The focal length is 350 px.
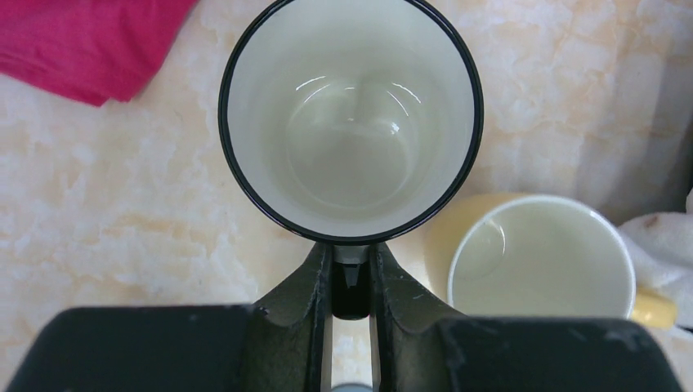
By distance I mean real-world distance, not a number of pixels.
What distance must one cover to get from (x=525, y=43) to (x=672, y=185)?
0.15m

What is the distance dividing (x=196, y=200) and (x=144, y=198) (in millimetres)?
38

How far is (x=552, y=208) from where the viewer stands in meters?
0.16

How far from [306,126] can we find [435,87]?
0.181 feet

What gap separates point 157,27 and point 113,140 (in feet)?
0.28

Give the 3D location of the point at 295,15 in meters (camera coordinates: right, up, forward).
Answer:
(-0.020, 0.064, 0.124)

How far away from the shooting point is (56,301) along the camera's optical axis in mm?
257

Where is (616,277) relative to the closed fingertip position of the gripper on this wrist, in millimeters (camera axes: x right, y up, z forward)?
(117, -17, 6)

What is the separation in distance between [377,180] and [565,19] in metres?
0.20

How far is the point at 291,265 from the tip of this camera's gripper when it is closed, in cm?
11.8

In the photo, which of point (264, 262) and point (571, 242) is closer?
point (571, 242)

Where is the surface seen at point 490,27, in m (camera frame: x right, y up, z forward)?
(0.096, 0.117, 0.244)

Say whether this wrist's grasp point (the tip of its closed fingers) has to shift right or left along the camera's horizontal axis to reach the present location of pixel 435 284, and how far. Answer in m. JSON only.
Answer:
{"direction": "right", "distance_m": 0.042}

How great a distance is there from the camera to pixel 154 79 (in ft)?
0.81

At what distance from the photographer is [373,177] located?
0.15 metres

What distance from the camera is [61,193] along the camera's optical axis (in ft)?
0.83

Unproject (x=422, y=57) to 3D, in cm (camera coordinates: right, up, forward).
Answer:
(2.6, 5.1, 13.0)

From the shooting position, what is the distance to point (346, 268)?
12.8 cm

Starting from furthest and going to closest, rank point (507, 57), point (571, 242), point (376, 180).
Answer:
1. point (507, 57)
2. point (571, 242)
3. point (376, 180)

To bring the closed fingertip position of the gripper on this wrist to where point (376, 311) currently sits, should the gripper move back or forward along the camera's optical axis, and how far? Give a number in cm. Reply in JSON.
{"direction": "back", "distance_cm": 5.6}

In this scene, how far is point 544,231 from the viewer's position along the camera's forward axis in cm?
20.0

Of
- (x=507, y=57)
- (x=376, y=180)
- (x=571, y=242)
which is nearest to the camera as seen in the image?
(x=376, y=180)

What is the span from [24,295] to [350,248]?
278 mm

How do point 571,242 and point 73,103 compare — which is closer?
point 571,242

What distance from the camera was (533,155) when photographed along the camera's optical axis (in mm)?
248

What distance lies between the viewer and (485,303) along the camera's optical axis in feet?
0.82

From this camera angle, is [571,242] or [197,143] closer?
[571,242]
